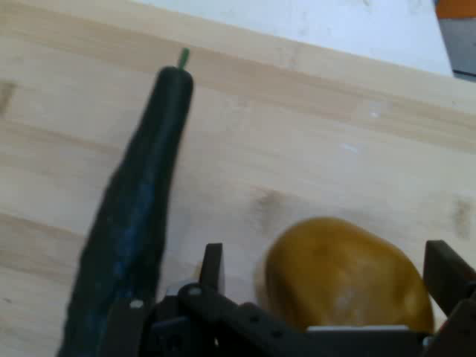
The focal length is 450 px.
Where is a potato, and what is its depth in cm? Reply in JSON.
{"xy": [332, 273], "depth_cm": 17.2}
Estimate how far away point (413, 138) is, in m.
0.253
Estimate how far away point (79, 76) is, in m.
0.261
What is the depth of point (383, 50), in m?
0.290
